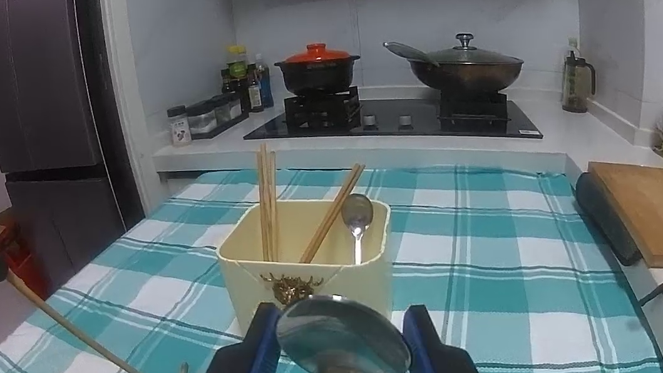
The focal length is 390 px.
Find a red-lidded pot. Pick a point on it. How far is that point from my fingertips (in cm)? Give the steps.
Where the fingertips would meet: at (343, 316), depth ~ 12.9 cm
Red-lidded pot: at (320, 70), depth ~ 99.4 cm
Ahead = object depth - fingertip depth = 99.4 - 12.9 = 86.5 cm
Right of the fingertips ~ -5.5 cm
Down from the fingertips ~ -41.7 cm
Straight-line distance = sqrt(ahead**2 + right**2 + down**2) = sqrt(86.5**2 + (-5.5)**2 + (-41.7)**2) = 96.2 cm
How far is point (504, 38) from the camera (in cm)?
110.3
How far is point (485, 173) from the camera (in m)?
0.742
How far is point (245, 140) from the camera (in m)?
0.967
